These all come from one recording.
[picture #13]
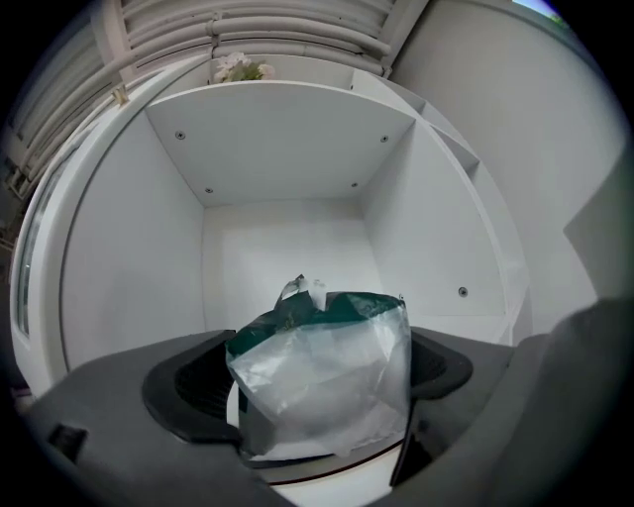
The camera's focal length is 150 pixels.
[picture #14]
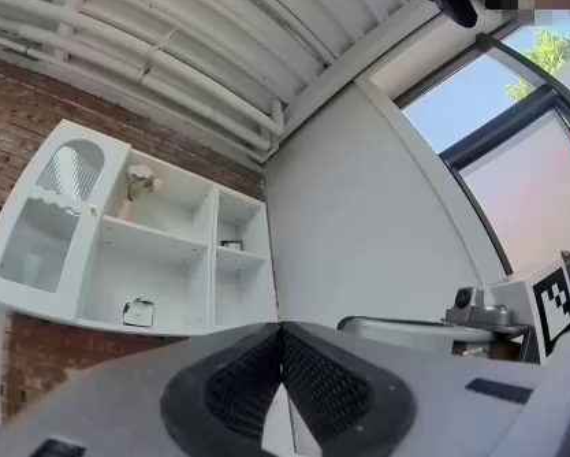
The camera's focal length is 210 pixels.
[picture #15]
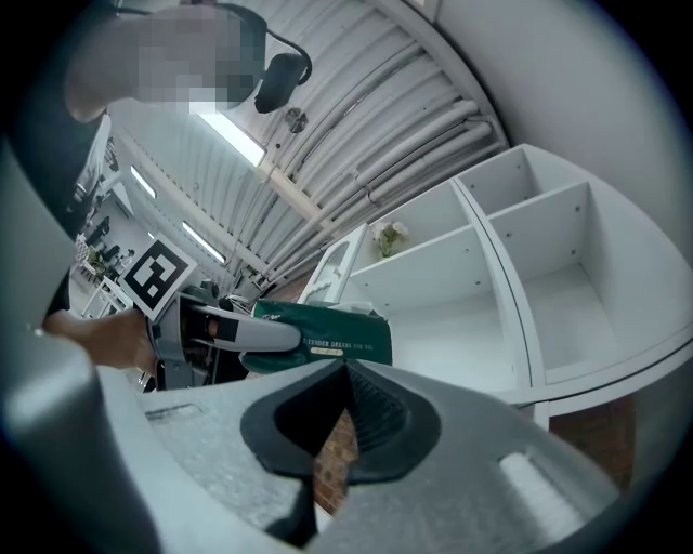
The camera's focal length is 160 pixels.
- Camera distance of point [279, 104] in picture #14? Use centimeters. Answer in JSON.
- {"value_cm": 161.9}
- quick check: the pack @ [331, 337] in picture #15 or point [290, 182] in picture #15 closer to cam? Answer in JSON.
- {"value": "pack @ [331, 337] in picture #15"}
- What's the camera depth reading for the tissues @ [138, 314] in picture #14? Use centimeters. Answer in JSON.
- {"value_cm": 50.7}
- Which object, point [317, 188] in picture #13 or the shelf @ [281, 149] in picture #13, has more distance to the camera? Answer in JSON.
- {"value": "point [317, 188] in picture #13"}
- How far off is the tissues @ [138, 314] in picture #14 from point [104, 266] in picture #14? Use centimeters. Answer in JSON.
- {"value_cm": 34.9}
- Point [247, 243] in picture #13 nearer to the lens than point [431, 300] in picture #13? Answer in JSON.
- {"value": false}
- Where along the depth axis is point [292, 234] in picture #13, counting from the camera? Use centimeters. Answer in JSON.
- {"value_cm": 32.7}
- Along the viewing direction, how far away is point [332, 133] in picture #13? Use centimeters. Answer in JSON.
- {"value_cm": 19.9}
